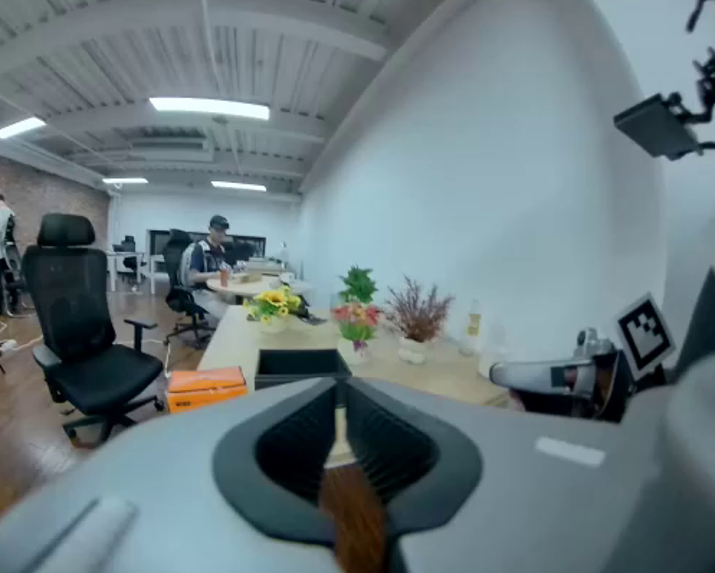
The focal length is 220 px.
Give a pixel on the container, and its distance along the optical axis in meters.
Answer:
[295, 364], 0.528 meters

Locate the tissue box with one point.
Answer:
(205, 390)

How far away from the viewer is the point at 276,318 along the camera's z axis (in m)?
0.816

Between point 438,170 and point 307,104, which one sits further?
point 307,104

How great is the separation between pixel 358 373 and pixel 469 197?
3.176 feet

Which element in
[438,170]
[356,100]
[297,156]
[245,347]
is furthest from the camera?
[297,156]

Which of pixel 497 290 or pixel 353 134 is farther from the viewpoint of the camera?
pixel 353 134

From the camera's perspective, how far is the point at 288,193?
5060 mm

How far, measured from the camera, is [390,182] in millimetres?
1646

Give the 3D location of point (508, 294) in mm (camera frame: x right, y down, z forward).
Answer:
(635, 38, 824)

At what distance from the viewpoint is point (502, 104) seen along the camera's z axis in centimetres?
70.6

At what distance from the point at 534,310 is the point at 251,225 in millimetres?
5633

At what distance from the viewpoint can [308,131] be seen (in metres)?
2.733

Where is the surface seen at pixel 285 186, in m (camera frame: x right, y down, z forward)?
(-1.844, -2.602, 5.098)

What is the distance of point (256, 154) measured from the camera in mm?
3956

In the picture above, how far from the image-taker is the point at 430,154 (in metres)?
1.203

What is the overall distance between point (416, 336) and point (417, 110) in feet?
5.001

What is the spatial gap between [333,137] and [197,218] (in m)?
3.833

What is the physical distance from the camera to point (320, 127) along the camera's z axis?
9.160 feet
